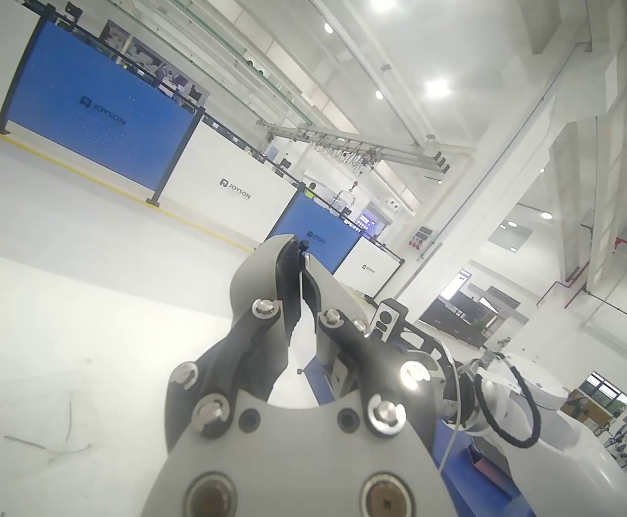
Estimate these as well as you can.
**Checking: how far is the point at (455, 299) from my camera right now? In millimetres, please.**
Roughly 5324 millimetres.

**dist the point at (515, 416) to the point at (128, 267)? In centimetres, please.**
About 198.7 centimetres.

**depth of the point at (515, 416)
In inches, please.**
Around 7.8 inches.

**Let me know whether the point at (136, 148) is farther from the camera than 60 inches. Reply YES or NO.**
YES.

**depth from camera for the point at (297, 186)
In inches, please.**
Roughly 127.3 inches.

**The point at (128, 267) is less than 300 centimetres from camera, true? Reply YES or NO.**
YES.

